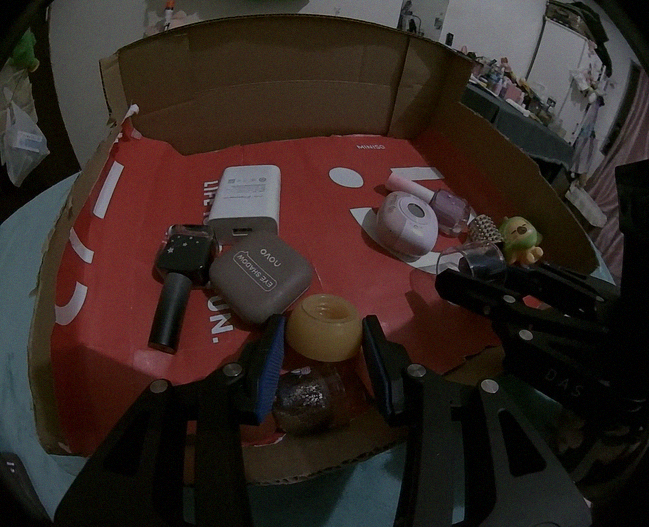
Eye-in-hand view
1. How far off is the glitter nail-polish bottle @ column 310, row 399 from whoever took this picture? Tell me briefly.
About 9.1 cm from the camera.
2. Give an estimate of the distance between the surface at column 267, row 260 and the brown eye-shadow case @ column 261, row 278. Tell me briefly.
Roughly 1.1 cm.
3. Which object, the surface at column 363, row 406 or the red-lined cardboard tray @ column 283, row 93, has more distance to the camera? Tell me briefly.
The red-lined cardboard tray @ column 283, row 93, by depth.
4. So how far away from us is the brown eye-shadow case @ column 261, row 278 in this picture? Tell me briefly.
Depth: 12.5 cm.
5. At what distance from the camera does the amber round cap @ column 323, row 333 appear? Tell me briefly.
Roughly 10.1 cm from the viewpoint.
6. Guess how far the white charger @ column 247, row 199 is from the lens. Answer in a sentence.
The depth is 14.9 cm.
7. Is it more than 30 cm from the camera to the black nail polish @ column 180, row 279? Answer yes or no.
No
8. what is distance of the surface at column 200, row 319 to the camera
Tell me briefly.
Roughly 12.5 cm from the viewpoint.
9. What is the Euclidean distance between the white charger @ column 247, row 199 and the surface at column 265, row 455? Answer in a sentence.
I'd say 13.8 cm.
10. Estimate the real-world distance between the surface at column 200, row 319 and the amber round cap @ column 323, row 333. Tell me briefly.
Estimated: 7.2 cm.
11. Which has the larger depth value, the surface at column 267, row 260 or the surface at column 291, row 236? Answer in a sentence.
That's the surface at column 291, row 236.
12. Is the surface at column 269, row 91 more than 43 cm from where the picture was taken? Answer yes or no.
No
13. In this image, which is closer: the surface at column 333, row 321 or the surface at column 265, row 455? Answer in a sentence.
It's the surface at column 265, row 455.
